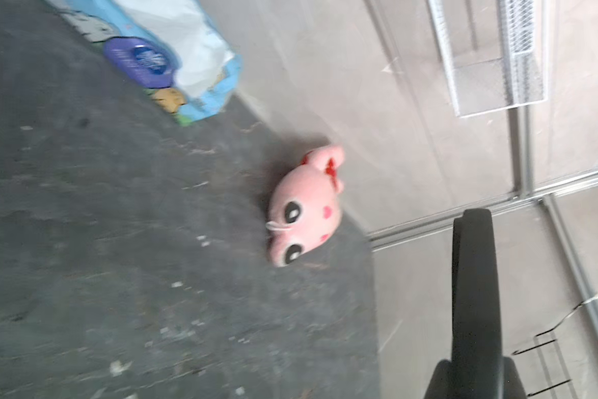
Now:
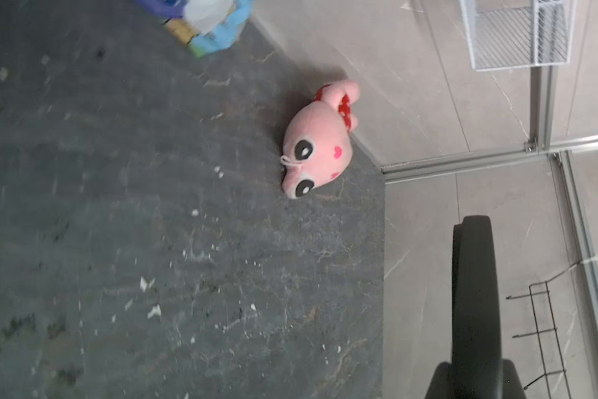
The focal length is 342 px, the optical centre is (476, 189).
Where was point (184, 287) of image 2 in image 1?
[163, 370]
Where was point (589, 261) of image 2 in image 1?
[591, 300]
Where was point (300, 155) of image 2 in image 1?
[288, 218]
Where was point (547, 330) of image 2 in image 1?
[560, 384]
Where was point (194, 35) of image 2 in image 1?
[182, 104]
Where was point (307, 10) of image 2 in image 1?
[291, 81]
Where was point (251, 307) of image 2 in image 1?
[238, 391]
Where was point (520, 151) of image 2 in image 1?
[506, 200]
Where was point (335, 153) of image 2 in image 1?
[325, 214]
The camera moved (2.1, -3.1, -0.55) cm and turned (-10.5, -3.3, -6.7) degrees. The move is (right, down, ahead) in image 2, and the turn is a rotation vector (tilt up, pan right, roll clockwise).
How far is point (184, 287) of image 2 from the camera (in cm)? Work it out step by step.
Same point in image 1: (163, 370)
Lens distortion: small, but non-square pixels can throw off triangulation
Depth by eye ≈ 32.0 cm
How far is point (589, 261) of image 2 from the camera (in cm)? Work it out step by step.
Same point in image 1: (591, 300)
Lens distortion: small, but non-square pixels can throw off triangulation
Depth by eye ≈ 77.1 cm
